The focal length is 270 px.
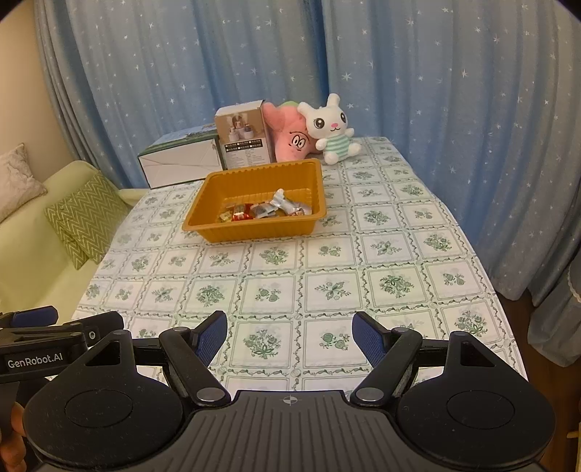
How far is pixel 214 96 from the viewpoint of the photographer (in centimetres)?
94.3

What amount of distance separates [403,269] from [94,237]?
1.346 metres

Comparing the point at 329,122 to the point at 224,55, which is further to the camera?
the point at 224,55

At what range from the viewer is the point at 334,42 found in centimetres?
64.2

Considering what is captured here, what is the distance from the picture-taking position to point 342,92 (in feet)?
2.481

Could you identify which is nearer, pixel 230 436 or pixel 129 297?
pixel 230 436

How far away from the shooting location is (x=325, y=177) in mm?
661

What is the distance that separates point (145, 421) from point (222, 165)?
0.769m

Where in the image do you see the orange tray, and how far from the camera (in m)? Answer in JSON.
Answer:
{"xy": [254, 229], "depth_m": 0.494}

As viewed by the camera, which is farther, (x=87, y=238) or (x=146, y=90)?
(x=87, y=238)

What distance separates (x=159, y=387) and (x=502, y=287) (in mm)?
1510

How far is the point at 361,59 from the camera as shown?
2.171 feet

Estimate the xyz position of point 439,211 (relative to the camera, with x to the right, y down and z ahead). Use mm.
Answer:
(317, -85, 507)

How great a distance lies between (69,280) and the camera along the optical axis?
3.383ft

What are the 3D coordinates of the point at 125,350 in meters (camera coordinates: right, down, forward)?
(-0.050, 0.030, 0.069)

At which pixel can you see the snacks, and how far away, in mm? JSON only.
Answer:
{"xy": [267, 211], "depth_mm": 514}

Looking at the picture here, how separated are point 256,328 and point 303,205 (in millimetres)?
262

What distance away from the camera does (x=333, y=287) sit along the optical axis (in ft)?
1.357

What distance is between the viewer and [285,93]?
33.22 inches
